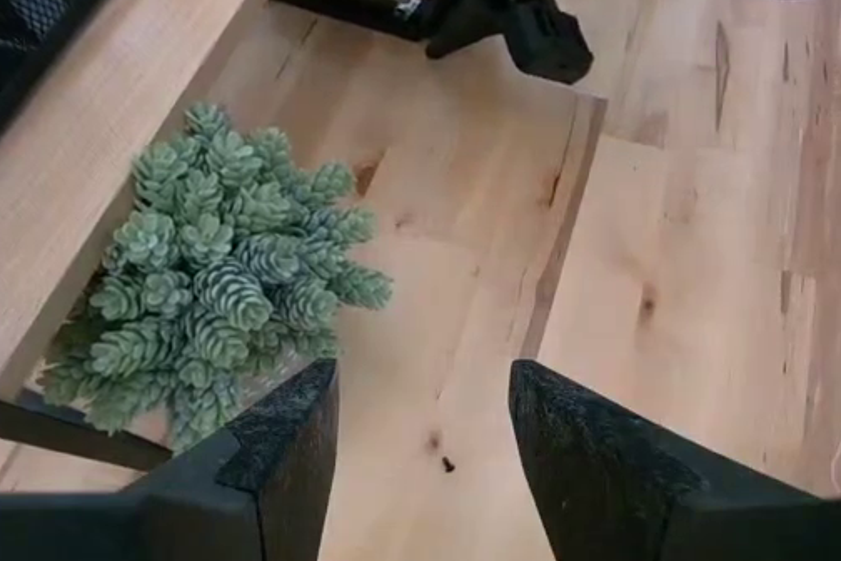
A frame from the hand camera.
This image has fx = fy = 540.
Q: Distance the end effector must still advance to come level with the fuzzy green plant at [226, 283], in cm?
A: About 7.9 cm.
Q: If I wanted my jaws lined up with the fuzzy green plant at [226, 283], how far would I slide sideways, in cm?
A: 6.3 cm left.
